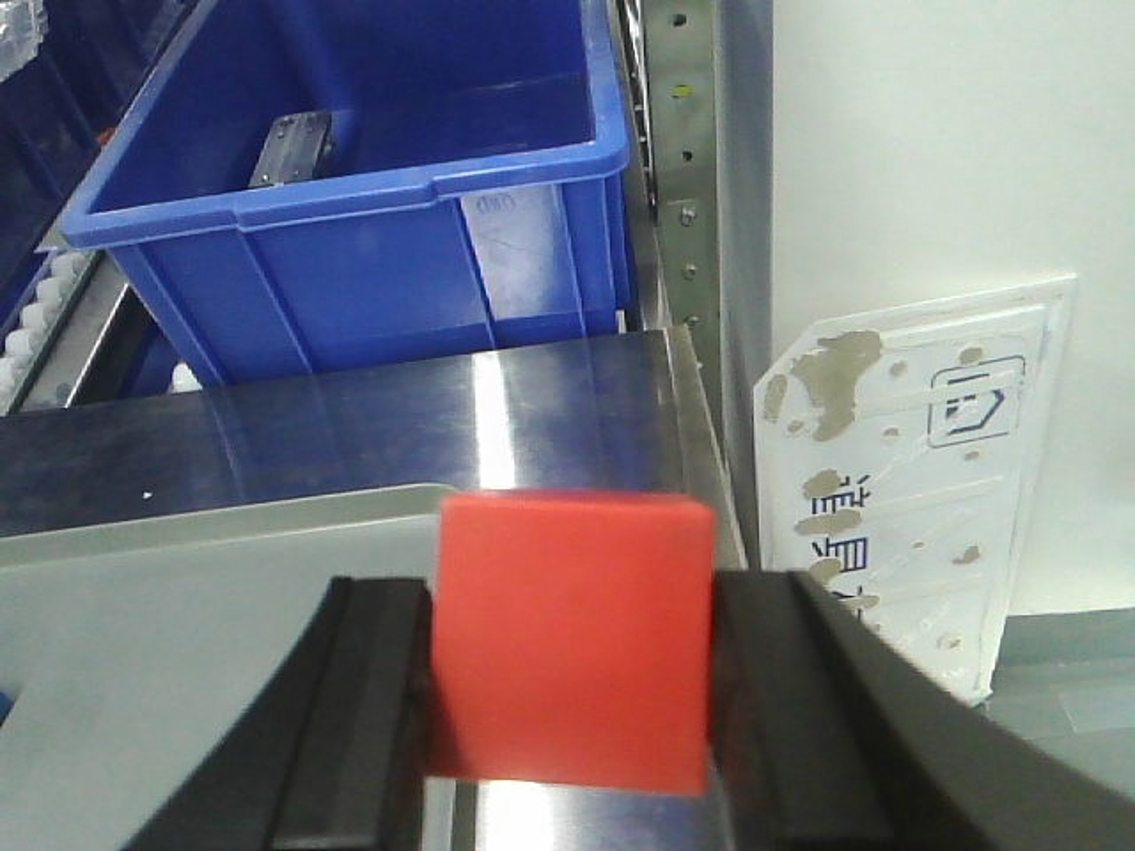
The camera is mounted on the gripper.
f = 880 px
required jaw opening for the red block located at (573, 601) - 34 millimetres
